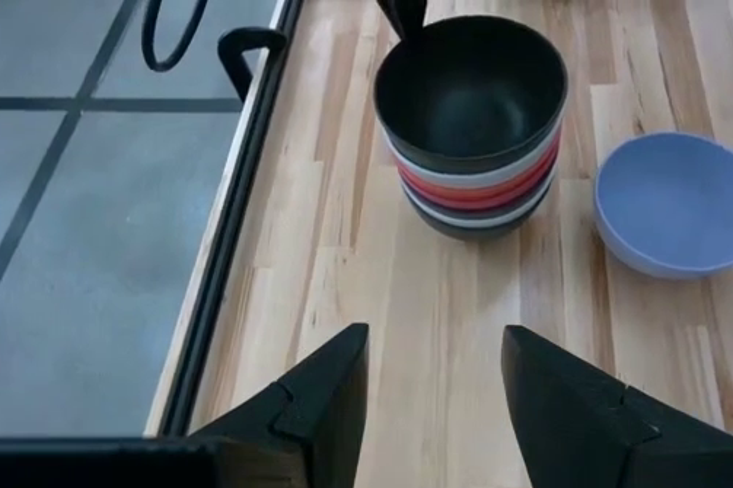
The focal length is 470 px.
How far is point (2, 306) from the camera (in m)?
1.599
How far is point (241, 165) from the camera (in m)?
0.588
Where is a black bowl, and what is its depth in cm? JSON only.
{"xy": [471, 79], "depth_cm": 41.5}
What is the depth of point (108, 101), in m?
1.995
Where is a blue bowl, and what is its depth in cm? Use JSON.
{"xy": [684, 216], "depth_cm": 47.4}
